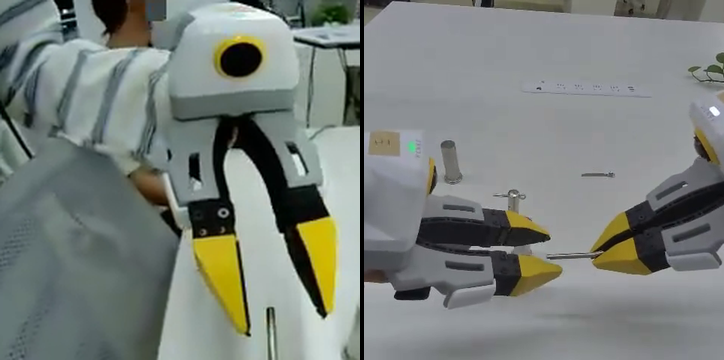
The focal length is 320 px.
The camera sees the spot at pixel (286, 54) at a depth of 158 millimeters.
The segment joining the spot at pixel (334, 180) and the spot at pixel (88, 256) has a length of 308 millimeters.
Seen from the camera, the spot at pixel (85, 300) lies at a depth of 245 millimeters.
